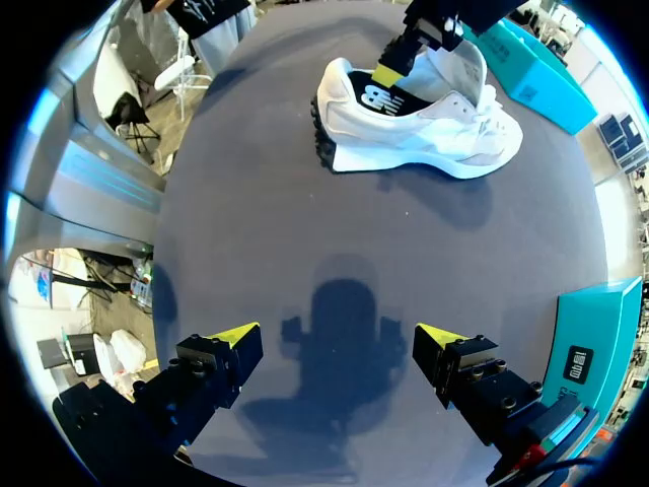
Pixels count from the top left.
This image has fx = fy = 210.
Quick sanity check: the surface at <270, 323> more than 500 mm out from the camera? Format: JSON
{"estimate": false}

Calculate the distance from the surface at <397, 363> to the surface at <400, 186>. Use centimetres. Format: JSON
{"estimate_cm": 20.3}

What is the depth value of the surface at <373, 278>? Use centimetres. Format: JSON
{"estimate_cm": 22.1}

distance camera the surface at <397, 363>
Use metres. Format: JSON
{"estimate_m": 0.206}

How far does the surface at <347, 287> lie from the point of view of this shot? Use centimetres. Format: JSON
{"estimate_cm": 22.1}

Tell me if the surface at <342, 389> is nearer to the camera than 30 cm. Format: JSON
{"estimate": true}

